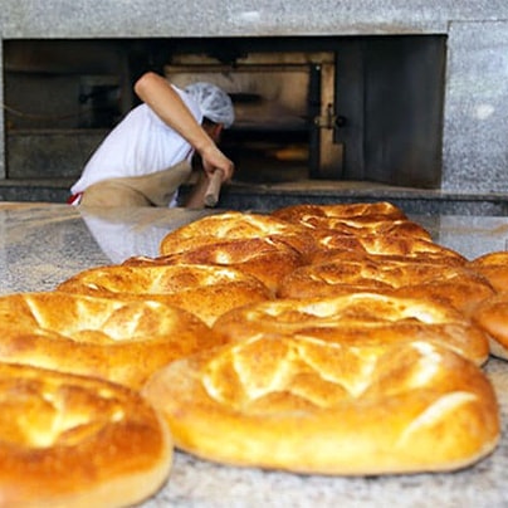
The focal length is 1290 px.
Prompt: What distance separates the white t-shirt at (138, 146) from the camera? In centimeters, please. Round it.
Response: 490 centimeters

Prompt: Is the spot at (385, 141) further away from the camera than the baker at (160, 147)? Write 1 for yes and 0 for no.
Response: 1

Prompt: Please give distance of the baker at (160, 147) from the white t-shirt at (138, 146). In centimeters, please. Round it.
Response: 9 centimeters

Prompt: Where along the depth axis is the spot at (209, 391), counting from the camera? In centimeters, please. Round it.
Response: 247 centimeters

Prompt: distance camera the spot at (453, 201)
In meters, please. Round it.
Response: 5.49 meters

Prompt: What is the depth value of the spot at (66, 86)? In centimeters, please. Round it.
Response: 624 centimeters

